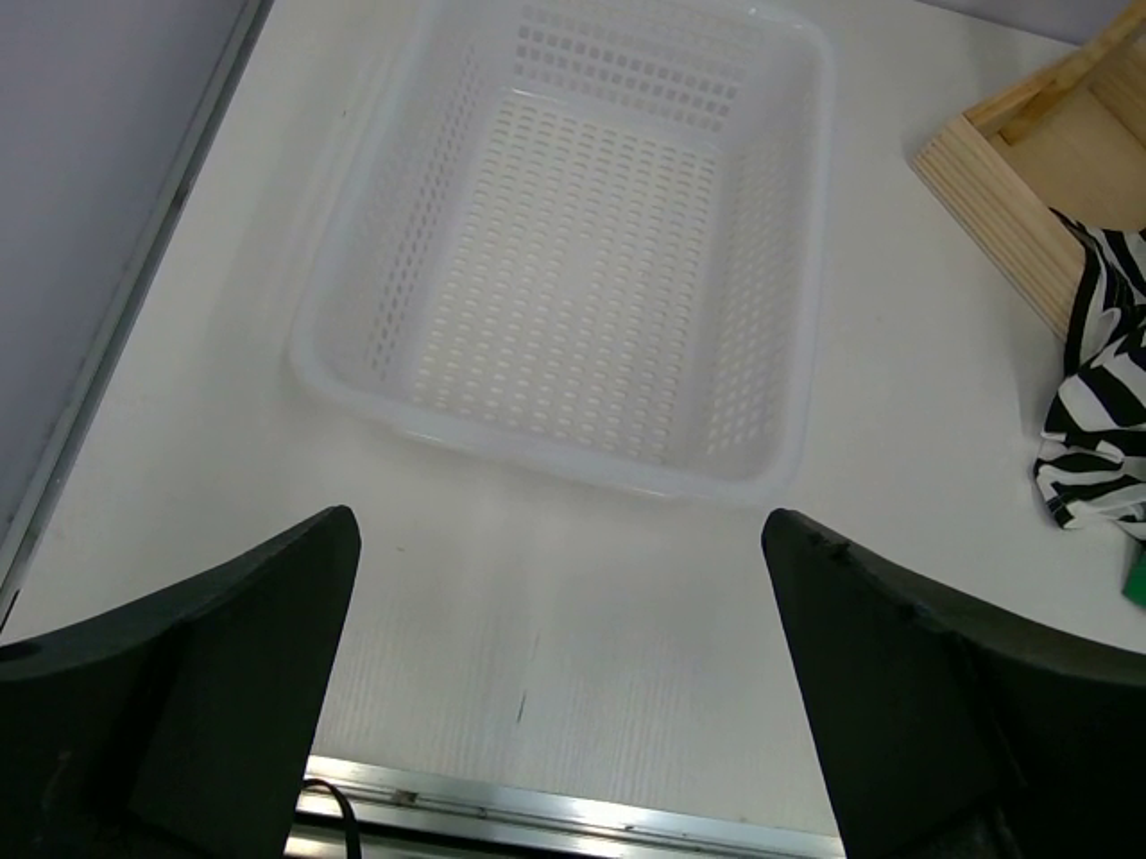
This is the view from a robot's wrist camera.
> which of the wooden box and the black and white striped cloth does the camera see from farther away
the wooden box
